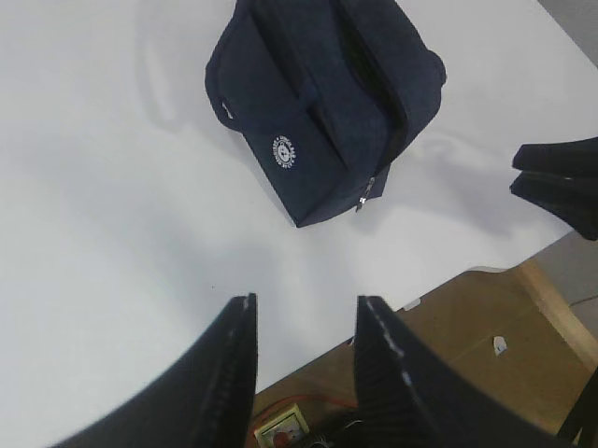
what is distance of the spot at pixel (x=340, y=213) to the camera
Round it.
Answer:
53 centimetres.
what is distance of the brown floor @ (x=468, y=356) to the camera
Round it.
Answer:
155 centimetres.
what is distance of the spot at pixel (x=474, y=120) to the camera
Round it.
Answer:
66 centimetres.
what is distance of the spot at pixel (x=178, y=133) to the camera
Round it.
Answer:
53 centimetres.
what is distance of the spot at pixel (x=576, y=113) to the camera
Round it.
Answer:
72 centimetres.
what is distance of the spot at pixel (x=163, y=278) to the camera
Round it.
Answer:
46 centimetres.
